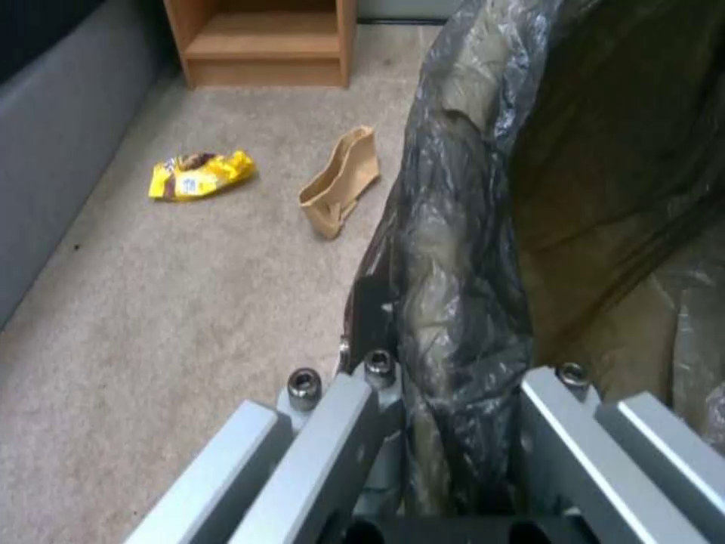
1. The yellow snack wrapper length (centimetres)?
about 18.9 centimeters
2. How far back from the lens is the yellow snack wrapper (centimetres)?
about 66.4 centimeters
